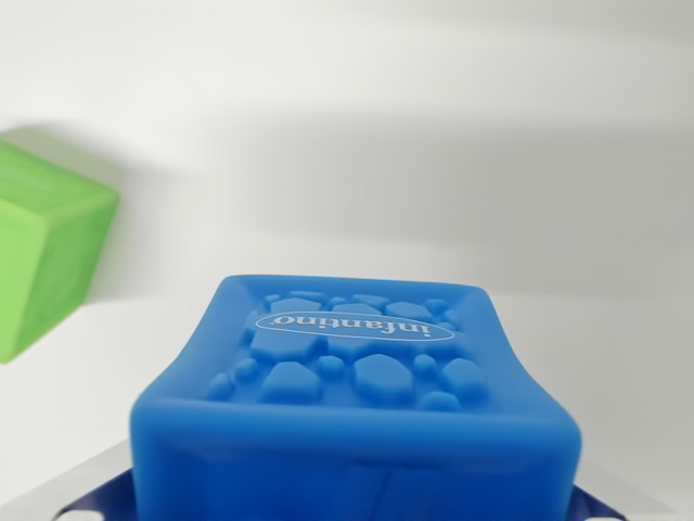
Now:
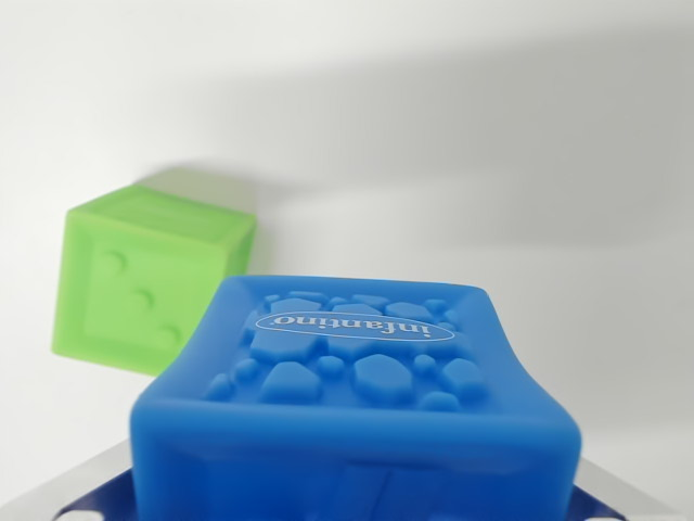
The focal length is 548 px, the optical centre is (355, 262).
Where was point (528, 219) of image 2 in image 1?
[405, 246]
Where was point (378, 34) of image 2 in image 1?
[273, 25]
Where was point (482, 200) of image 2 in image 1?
[360, 218]
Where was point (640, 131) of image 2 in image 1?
[527, 177]
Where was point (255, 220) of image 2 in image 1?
[117, 197]
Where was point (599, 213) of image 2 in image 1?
[476, 252]
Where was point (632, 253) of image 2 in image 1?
[504, 298]
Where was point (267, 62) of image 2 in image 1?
[151, 31]
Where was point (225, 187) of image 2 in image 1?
[89, 155]
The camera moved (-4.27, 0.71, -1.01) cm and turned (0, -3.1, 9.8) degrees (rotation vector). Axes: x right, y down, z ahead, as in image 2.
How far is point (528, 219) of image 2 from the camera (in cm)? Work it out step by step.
Same point in image 1: (405, 246)
Lens distortion: small
With the camera's turn undone = (405, 246) rotated by (0, 3.1, -9.8) degrees = (431, 235)
Disparity in x = 431 - 528 = -97 px
Pixels from centre = 431 - 355 = 76 px
Depth = (focal length · move right - pixels from centre · move ahead) / disparity = (548 · (-4.27) - 76 · (-1.01)) / (-97) = (-2339.96 - (-76.76)) / (-97) = -2263.2 / (-97) = 23.3 cm
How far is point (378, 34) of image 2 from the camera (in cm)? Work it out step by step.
Same point in image 1: (273, 25)
Lens distortion: small
With the camera's turn undone = (273, 25) rotated by (0, 3.1, -9.8) degrees = (264, 42)
Disparity in x = 264 - 378 = -114 px
Pixels from centre = 264 - 355 = -91 px
Depth = (focal length · move right - pixels from centre · move ahead) / disparity = (548 · (-4.27) - (-91) · (-1.01)) / (-114) = (-2339.96 - 91.91) / (-114) = -2431.87 / (-114) = 21.3 cm
